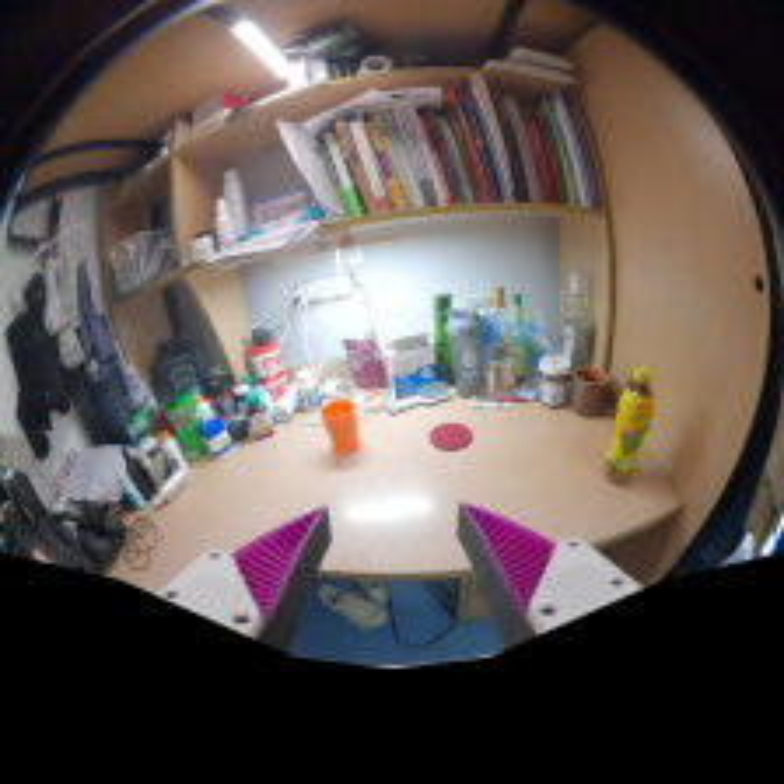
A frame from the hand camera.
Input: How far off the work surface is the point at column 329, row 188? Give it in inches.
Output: 21.6 inches
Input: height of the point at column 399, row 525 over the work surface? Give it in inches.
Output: 0.0 inches
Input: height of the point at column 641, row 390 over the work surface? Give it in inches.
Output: 7.1 inches
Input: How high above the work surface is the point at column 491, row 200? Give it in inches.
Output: 18.7 inches
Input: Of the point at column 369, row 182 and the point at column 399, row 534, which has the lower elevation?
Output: the point at column 399, row 534
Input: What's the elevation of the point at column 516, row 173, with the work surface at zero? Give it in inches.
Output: 21.2 inches
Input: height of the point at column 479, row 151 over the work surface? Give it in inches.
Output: 23.2 inches
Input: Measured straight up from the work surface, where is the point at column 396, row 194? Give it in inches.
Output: 19.8 inches
